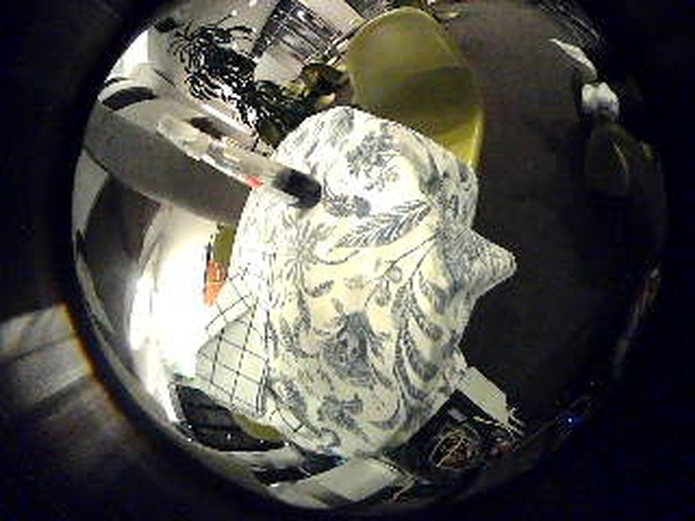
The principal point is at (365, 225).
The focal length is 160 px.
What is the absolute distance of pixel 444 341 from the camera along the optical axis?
0.106m

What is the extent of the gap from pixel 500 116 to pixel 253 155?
52.09 inches

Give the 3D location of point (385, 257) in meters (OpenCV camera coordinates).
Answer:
(0.014, 0.036, 0.146)

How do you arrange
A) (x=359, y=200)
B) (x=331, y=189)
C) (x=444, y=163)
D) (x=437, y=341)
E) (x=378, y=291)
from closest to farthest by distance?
(x=437, y=341)
(x=378, y=291)
(x=359, y=200)
(x=331, y=189)
(x=444, y=163)

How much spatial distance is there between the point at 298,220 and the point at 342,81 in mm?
2992

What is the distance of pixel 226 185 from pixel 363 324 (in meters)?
1.883

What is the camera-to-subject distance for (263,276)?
11.79 inches

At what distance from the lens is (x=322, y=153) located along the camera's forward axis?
11.26 inches

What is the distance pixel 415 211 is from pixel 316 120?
0.387 meters

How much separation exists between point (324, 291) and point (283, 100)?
177.3 centimetres

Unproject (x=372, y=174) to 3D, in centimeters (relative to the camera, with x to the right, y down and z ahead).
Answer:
(0.3, -5.0, 18.7)

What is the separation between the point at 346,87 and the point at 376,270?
303.0 centimetres

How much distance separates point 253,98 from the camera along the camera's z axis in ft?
3.768

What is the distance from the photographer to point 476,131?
42.2cm

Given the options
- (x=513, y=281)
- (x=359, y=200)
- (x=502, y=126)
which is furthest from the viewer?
(x=502, y=126)

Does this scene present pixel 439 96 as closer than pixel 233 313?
No

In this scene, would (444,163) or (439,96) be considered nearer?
(444,163)

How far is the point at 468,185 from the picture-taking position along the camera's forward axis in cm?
36.3

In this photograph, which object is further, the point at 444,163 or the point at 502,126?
the point at 502,126

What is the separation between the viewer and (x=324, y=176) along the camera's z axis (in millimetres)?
253

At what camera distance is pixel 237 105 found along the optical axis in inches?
47.90

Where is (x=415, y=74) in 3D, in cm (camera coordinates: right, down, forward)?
(14.4, -44.9, 40.0)

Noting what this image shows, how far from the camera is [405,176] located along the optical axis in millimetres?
159
